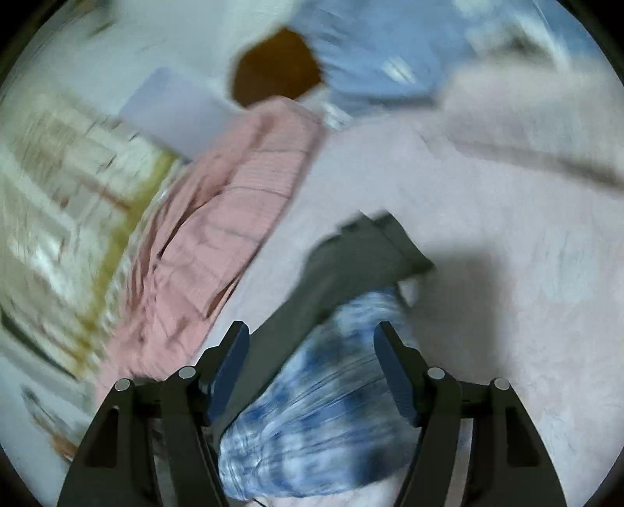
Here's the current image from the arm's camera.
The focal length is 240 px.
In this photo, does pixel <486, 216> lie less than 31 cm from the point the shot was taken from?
Yes.
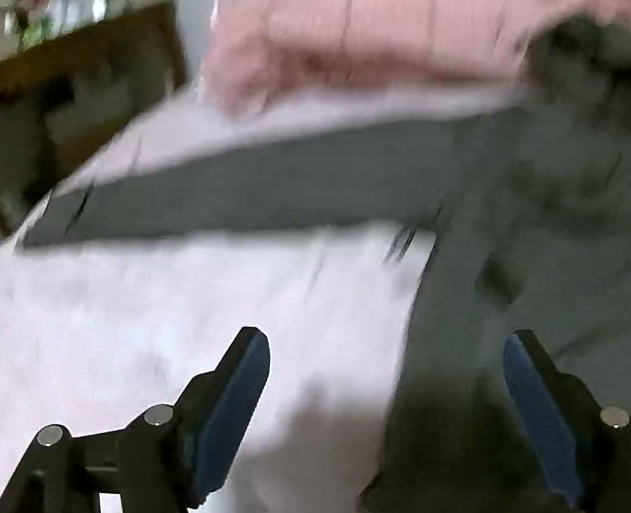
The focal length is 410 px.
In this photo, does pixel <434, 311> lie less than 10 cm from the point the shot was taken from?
No.
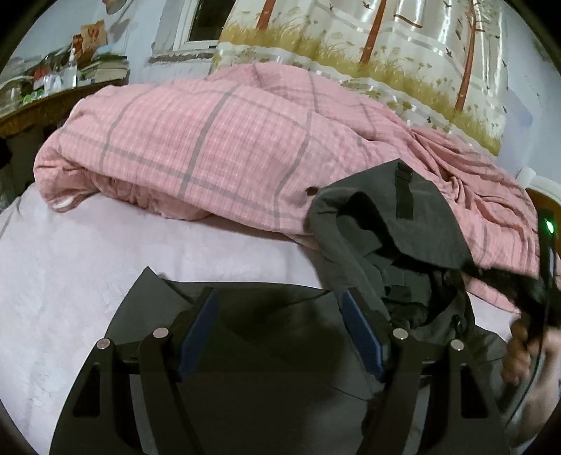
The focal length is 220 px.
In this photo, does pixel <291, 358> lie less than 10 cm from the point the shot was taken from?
No.
